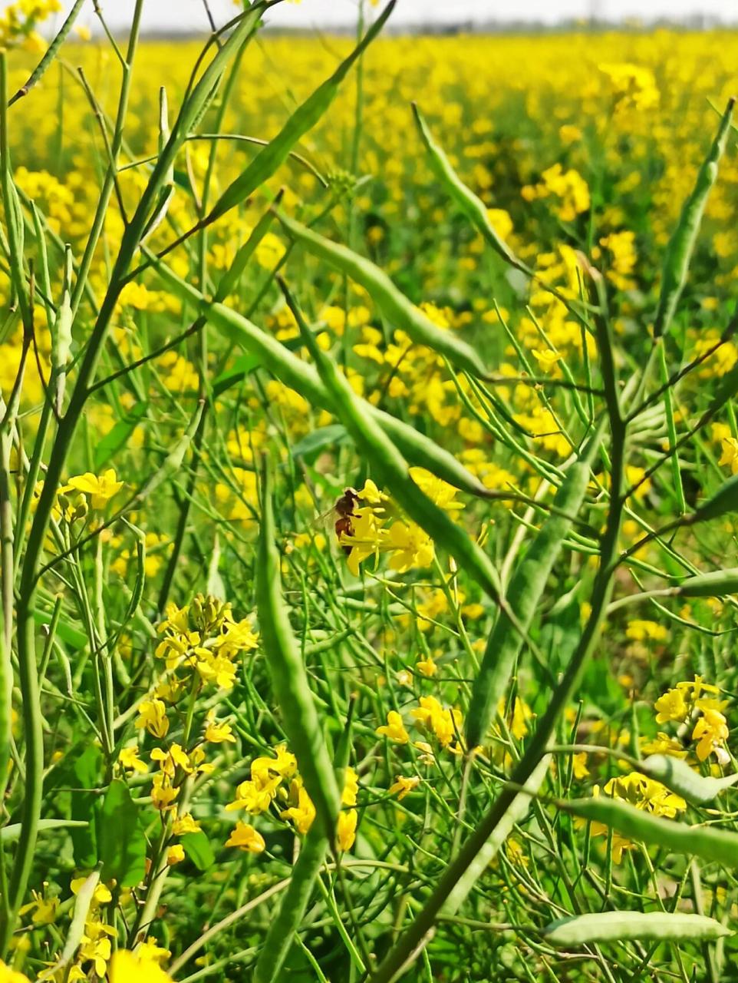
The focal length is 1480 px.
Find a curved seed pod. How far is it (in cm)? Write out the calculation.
Pixel: (291, 673)
Edges: (265, 458), (330, 839)
Size in pixels = sqrt((330 - 265)^2 + (839 - 458)^2) = 387 px
True size: about 6.1 cm
Distance from the camera = focal length * true size / size in pixels = 1480 * 6.1 / 387 = 23.3 cm
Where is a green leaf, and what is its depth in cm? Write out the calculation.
Pixel: (120, 836)
Edges: (115, 779), (126, 887)
Size in pixels = sqrt((126 - 115)^2 + (887 - 779)^2) = 109 px
True size: about 2.4 cm
Distance from the camera = focal length * true size / size in pixels = 1480 * 2.4 / 109 = 32.6 cm
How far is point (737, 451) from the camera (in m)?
0.363
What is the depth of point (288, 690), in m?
0.236
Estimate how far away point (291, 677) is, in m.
0.237
